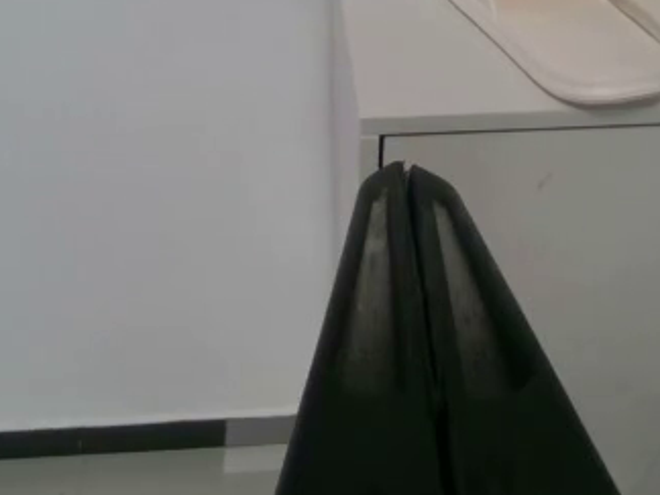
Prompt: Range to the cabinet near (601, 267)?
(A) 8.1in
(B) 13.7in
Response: B

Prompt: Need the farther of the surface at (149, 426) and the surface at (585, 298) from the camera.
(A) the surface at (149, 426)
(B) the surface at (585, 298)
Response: A

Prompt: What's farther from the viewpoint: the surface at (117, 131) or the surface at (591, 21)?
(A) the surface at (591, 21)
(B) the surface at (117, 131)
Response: B

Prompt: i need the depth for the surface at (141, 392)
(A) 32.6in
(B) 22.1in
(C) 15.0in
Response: A

